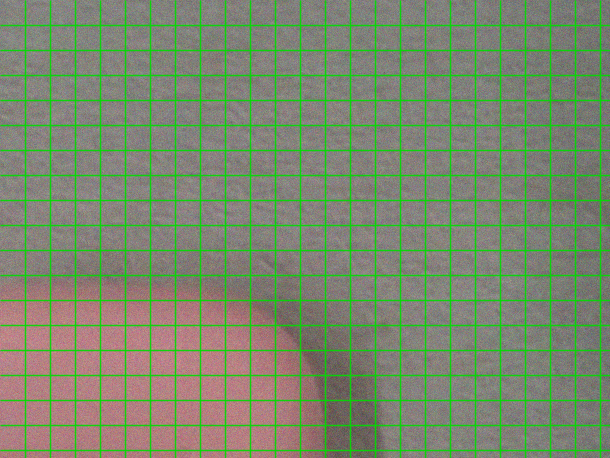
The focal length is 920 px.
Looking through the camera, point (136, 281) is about 109 millimeters away.
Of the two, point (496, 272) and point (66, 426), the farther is point (496, 272).
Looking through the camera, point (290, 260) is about 113 millimeters away.
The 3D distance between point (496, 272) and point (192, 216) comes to 38 millimeters.
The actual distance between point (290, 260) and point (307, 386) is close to 24 millimeters.
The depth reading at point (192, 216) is 113 millimeters.
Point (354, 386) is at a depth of 110 millimeters.
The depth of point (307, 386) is 93 millimeters.
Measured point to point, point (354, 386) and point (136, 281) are 29 millimeters apart.
